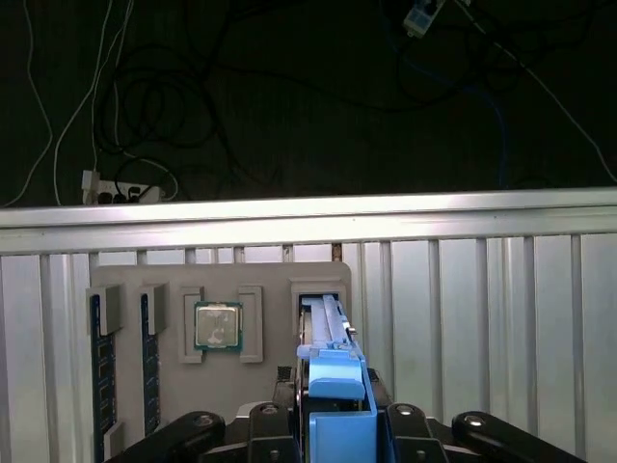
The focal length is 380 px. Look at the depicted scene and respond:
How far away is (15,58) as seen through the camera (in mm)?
1144

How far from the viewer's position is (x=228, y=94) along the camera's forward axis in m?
1.15

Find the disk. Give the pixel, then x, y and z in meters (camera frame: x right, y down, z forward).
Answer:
(327,333), at (0.009, 0.045, 0.177)

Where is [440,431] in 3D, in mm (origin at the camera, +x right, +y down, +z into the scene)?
(38, 56, 109)

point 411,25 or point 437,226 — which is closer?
point 437,226

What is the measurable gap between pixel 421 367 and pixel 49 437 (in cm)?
31.6

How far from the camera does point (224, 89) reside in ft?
3.75

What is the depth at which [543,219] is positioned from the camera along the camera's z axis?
315 millimetres

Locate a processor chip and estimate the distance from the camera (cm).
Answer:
(219,325), 29.2 cm

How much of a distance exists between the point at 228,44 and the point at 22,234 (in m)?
1.01

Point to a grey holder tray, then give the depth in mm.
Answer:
[271,280], 303 mm

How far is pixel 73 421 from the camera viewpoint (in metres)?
0.31

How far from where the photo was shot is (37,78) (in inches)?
45.07

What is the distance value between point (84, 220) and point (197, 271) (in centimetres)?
10.4

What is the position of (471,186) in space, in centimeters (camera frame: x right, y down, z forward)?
(50.4, -15.4, 117.2)

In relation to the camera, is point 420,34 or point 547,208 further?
point 420,34

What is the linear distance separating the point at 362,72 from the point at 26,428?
1133 mm

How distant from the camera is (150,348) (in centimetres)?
29.1

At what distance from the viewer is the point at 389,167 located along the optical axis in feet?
3.81

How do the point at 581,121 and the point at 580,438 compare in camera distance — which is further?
the point at 581,121
